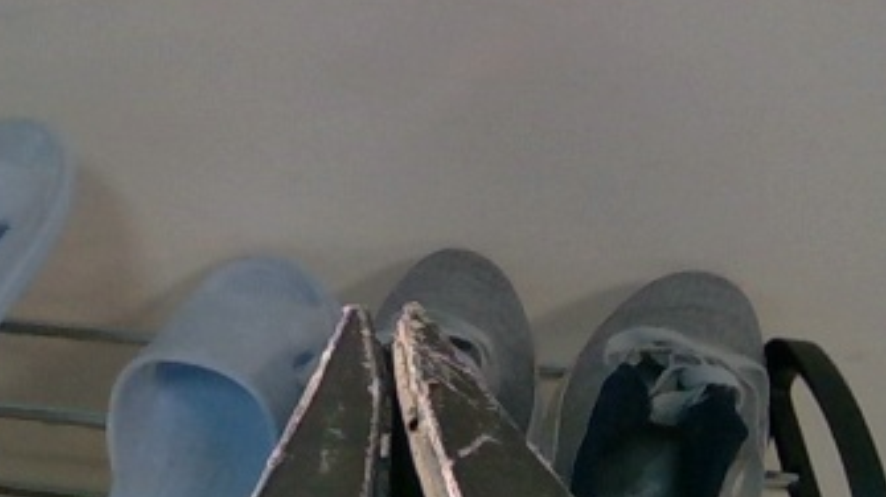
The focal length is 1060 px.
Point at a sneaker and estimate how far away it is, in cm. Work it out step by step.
Position in the image: (657, 453)
Edges: (554, 426), (763, 472)
Size in the image = sqrt((763 - 554)^2 + (472 - 426)^2) = 214 px
Real size ≈ 9.0 cm
Depth = focal length * real size / size in the image = 1060 * 9.0 / 214 = 44.6 cm
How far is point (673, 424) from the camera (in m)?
0.45
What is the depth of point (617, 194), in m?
0.55
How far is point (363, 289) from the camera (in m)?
0.61
